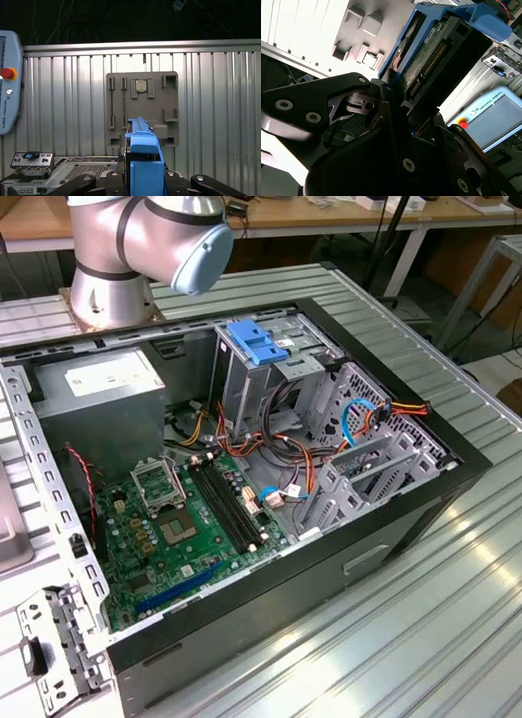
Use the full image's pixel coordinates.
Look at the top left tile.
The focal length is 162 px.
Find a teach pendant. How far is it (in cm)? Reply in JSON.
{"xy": [8, 81], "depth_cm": 45.1}
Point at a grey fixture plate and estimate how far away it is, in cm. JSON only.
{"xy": [142, 108], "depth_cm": 46.9}
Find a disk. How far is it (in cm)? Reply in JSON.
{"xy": [142, 159], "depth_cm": 10.7}
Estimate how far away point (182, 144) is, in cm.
47.6
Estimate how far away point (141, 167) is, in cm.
10.1
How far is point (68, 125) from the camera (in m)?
0.485
